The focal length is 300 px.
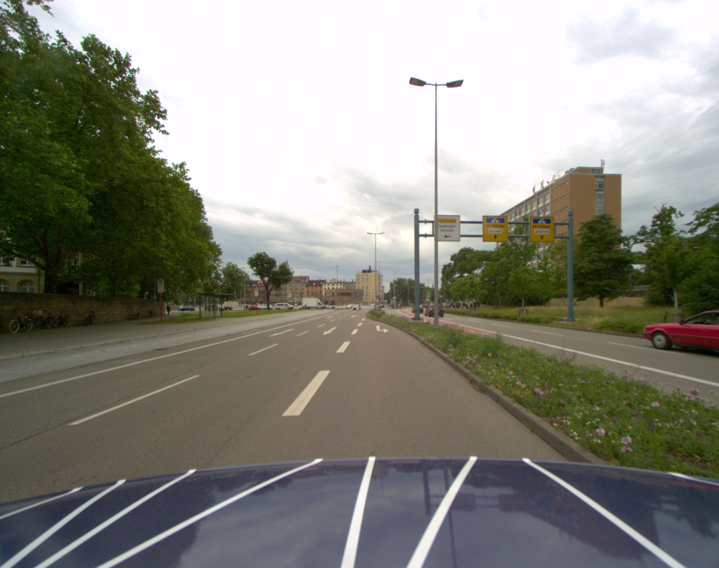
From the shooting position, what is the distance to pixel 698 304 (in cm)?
1857

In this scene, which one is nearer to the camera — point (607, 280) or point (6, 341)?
point (6, 341)

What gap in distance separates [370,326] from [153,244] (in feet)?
58.2

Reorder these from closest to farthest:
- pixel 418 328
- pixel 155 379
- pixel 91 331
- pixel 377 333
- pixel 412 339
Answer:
pixel 155 379, pixel 412 339, pixel 418 328, pixel 377 333, pixel 91 331

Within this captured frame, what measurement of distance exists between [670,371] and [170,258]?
28964 millimetres

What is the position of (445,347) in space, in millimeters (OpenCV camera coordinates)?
(2699, 1975, 9094)

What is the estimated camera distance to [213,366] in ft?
29.9

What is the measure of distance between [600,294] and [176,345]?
129 feet

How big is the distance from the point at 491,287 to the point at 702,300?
31.9m

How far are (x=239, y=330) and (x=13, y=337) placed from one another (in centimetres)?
1065

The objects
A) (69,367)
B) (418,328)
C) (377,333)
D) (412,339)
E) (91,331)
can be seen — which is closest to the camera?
(69,367)

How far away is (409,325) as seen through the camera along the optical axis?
1884 cm

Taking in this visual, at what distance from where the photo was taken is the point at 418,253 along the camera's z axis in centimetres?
1975

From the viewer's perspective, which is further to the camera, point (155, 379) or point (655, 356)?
point (655, 356)

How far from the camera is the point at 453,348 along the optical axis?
28.0 feet

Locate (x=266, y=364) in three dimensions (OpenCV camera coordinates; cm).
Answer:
(-273, 242, 889)

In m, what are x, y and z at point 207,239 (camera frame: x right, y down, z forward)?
(-15.88, -4.60, 32.86)

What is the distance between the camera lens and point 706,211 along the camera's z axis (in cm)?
2365

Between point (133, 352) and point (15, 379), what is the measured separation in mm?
4399

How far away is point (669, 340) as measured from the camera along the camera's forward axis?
365 inches

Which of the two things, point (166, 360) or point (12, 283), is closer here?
point (166, 360)

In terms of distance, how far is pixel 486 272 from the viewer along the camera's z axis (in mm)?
50253

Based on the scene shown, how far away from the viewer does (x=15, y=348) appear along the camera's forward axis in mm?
12205
